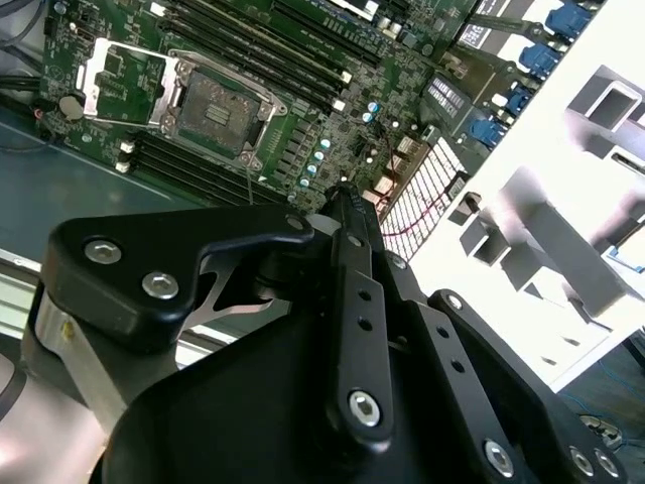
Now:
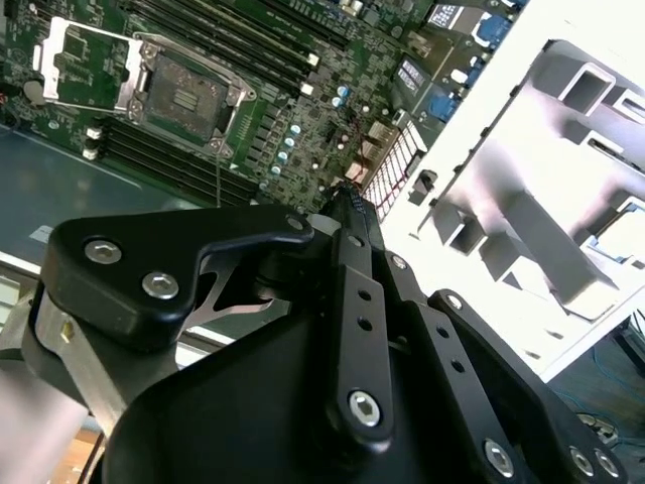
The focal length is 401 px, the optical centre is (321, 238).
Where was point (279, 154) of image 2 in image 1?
[308, 167]
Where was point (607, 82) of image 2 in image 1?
[633, 99]
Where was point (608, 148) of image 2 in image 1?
[631, 162]
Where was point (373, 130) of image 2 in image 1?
[402, 145]
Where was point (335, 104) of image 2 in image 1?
[365, 119]
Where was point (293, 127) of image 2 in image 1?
[323, 141]
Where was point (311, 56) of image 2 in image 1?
[345, 74]
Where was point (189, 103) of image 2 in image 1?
[221, 117]
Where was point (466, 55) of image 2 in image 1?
[507, 80]
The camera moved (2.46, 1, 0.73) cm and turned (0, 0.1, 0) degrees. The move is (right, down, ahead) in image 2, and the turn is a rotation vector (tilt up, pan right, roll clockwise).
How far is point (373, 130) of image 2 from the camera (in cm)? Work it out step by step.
In image 1: (402, 145)
Lens distortion: small
Corrected for the turn = (402, 145) rotated by (0, -0.1, 0) degrees = (401, 145)
Parallax in x = 401 - 373 = 28 px
Pixels from centre = 401 - 321 = 80 px
Depth = (focal length * move right - pixels from centre * move ahead) / parallax = (401 * 2.46 - 80 * 0.73) / 28 = (986.46 - 58.4) / 28 = 928.06 / 28 = 33.1 cm
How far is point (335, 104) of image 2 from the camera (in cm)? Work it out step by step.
In image 1: (365, 119)
Lens distortion: small
Corrected for the turn = (365, 119) rotated by (0, -0.1, 0) degrees = (364, 119)
Parallax in x = 364 - 335 = 29 px
Pixels from centre = 364 - 321 = 43 px
Depth = (focal length * move right - pixels from centre * move ahead) / parallax = (401 * 2.46 - 43 * 0.73) / 29 = (986.46 - 31.39) / 29 = 955.07 / 29 = 32.9 cm
